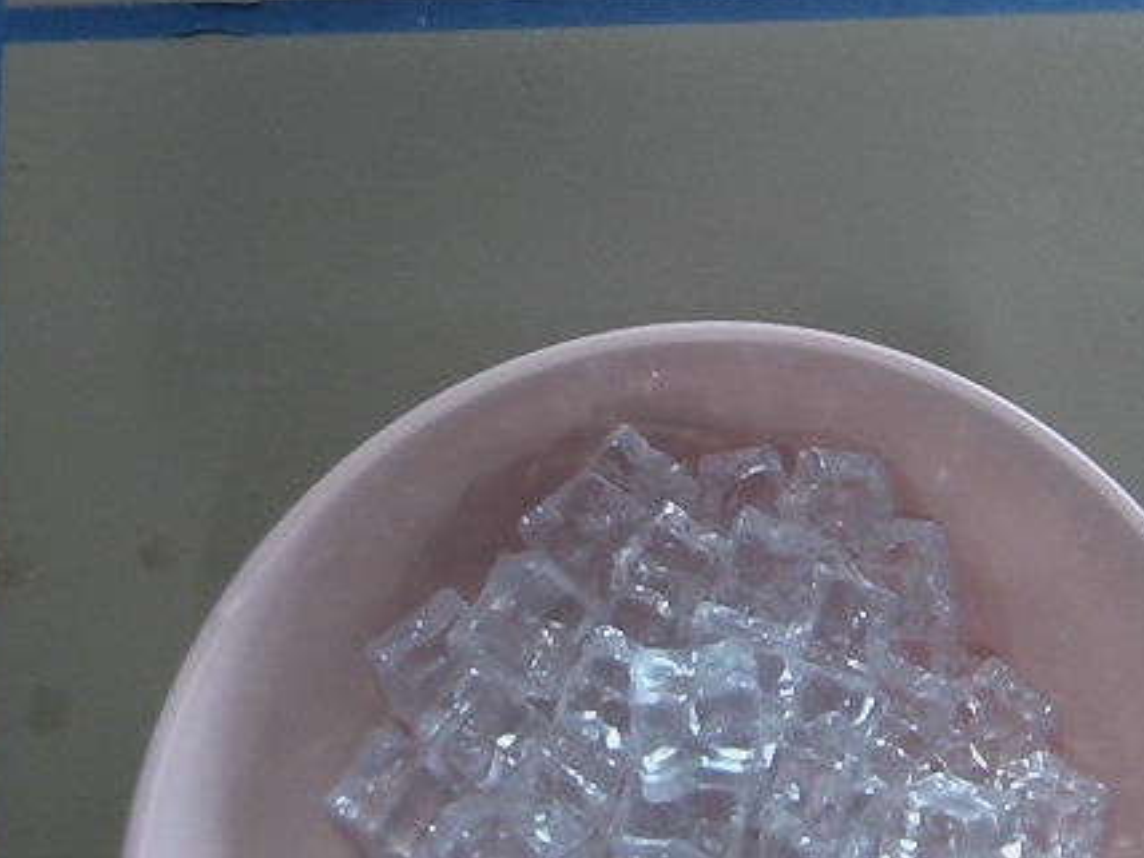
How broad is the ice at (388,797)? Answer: roughly 0.9 inches
